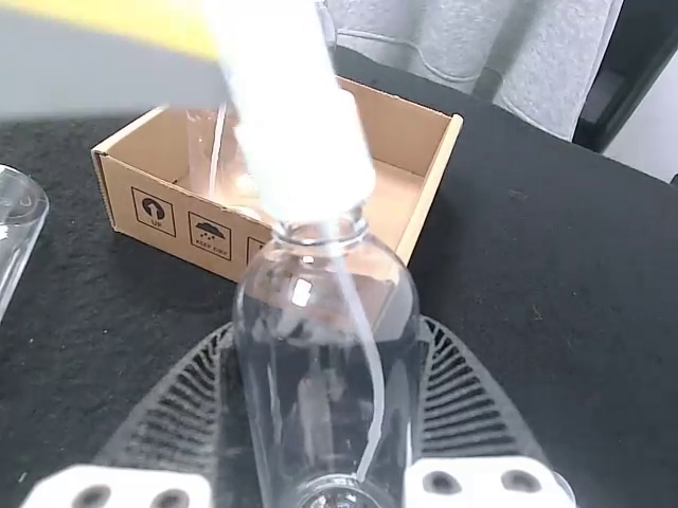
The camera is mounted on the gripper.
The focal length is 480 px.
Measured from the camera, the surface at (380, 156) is 332 millimeters away.
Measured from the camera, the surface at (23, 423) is 188 millimeters away.
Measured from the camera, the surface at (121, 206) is 244 millimeters away.
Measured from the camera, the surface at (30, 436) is 185 millimeters away.
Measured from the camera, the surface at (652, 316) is 276 millimeters away.
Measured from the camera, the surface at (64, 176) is 276 millimeters away.
